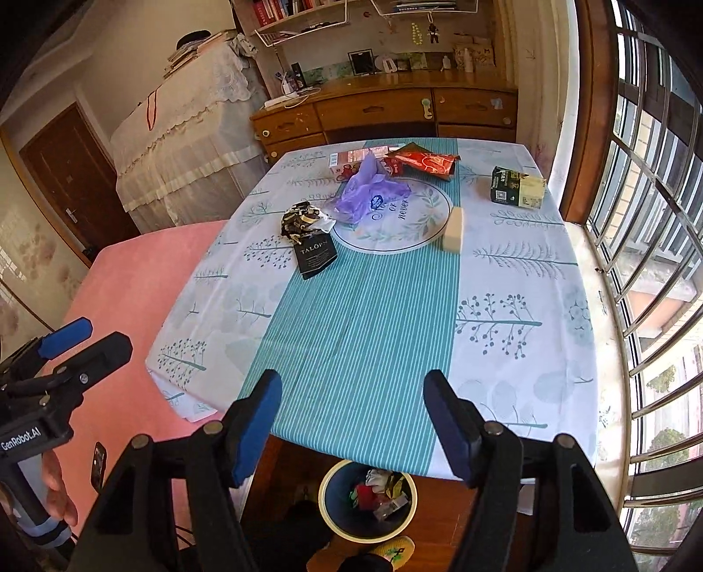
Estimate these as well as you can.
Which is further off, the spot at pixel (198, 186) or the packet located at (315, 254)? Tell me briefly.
The spot at pixel (198, 186) is farther.
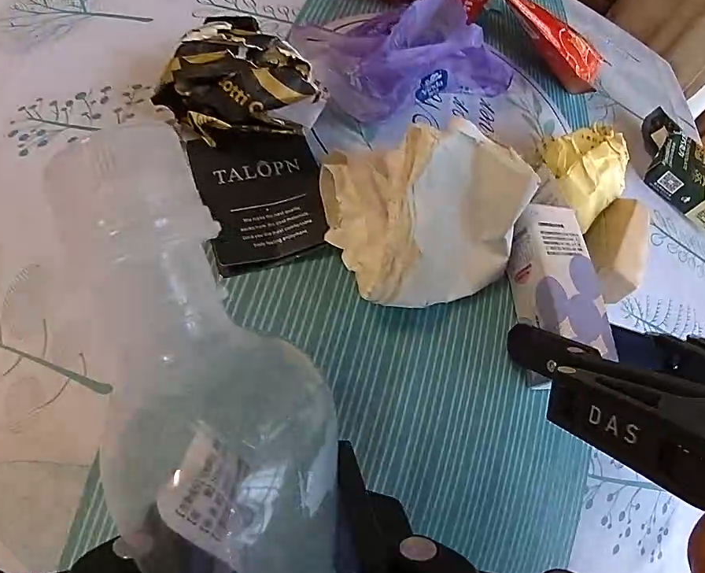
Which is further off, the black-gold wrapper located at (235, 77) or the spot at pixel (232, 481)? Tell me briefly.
The black-gold wrapper located at (235, 77) is farther.
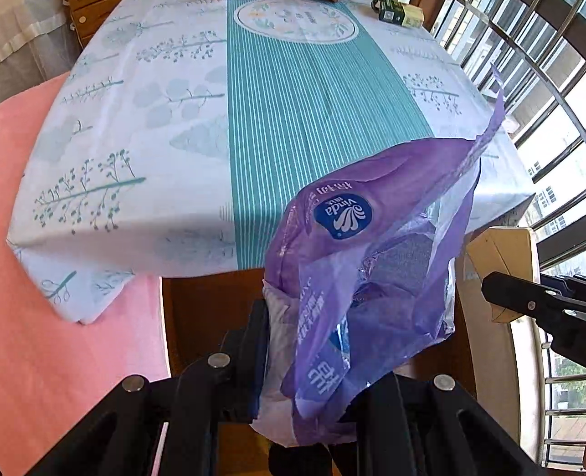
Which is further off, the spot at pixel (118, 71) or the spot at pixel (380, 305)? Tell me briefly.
The spot at pixel (118, 71) is farther.
